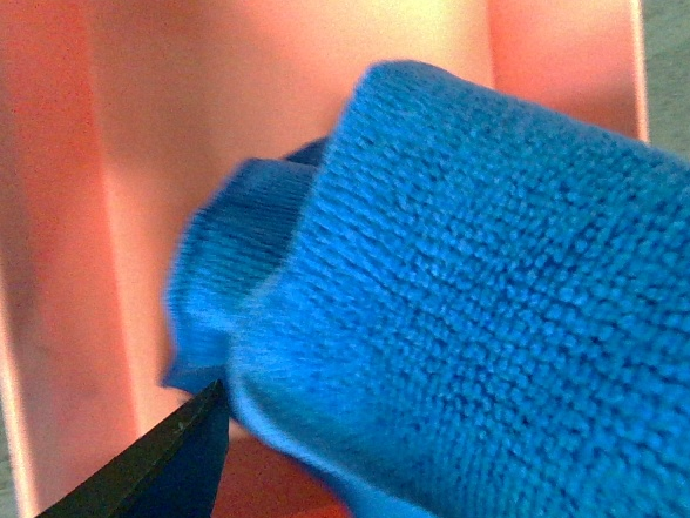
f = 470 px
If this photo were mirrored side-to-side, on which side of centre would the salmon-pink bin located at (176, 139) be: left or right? Right.
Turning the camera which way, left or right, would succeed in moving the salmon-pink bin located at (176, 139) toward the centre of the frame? Left.
